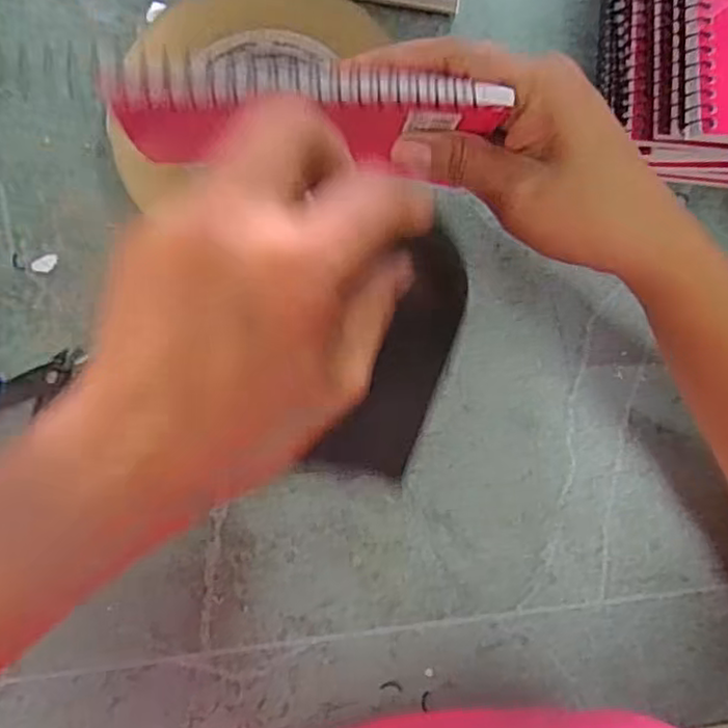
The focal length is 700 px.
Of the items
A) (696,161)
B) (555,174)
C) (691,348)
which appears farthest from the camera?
(696,161)

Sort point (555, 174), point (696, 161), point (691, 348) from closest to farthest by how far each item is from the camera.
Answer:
1. point (555, 174)
2. point (691, 348)
3. point (696, 161)

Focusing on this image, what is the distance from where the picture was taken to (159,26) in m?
0.312

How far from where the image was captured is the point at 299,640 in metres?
0.334

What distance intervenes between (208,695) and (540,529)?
0.559ft

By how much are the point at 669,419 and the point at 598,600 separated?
9.5 centimetres

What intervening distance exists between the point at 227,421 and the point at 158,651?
204 millimetres

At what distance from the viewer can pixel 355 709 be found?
1.084 feet

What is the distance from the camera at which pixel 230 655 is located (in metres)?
0.334

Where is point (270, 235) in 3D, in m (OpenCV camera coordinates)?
(-0.023, -0.032, 0.177)

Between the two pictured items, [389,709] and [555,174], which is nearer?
[555,174]

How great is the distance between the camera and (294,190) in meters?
0.186

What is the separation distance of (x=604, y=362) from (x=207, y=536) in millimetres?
210

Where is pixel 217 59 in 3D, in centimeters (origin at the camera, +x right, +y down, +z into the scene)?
(-6.4, -13.5, 31.4)

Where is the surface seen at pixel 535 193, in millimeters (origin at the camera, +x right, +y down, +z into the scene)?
(59, -59, 236)

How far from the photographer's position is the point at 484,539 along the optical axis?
337 mm

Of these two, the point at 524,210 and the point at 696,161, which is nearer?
the point at 524,210

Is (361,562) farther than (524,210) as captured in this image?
Yes

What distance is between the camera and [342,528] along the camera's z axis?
0.338 meters

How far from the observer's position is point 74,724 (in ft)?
1.088

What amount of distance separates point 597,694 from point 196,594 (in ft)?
0.635

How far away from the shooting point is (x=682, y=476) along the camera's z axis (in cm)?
33.9

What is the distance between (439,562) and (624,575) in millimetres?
91
